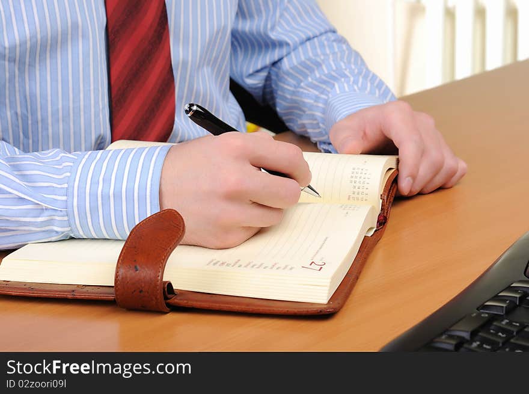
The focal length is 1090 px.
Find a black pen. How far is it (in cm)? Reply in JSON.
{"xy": [226, 128], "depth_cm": 82.4}
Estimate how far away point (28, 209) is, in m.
0.775
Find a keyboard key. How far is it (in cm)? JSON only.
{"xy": [469, 325], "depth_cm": 59.3}
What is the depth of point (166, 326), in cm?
66.9
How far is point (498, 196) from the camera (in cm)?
85.5
